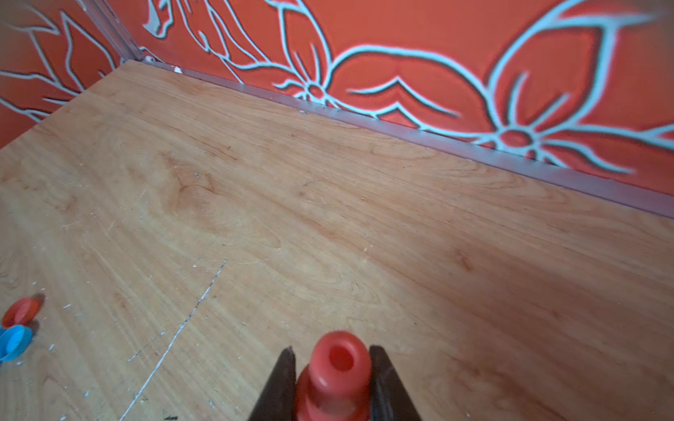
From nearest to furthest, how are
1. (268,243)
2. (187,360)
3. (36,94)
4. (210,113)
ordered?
(187,360) < (268,243) < (210,113) < (36,94)

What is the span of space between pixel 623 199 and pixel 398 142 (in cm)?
17.6

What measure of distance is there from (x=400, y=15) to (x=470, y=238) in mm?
190

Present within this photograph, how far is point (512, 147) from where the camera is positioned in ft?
0.851

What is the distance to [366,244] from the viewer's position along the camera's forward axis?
223mm

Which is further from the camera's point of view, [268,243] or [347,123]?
[347,123]

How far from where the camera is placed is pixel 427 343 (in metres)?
0.175

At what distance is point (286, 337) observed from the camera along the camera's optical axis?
0.195 metres

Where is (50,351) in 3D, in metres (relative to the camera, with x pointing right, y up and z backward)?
(-0.243, -0.112, -0.229)

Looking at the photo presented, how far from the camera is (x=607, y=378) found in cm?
15.0

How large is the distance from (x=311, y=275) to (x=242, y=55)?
0.336m

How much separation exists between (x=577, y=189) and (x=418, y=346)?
0.171 metres

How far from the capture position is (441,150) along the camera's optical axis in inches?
10.73

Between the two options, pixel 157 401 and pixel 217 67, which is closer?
pixel 157 401

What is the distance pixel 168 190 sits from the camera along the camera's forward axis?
0.312m

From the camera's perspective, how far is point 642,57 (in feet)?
0.575

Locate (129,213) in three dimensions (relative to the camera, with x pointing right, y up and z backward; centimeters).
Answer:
(-23.3, -0.4, -30.3)

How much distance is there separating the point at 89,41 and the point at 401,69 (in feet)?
2.162

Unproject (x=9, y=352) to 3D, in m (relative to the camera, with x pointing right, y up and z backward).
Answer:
(-0.278, -0.112, -0.228)

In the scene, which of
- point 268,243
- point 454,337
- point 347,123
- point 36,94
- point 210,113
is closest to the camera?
point 454,337

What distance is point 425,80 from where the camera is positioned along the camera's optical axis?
10.44 inches

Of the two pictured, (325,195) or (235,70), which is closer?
(325,195)

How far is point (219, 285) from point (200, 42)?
39.1cm
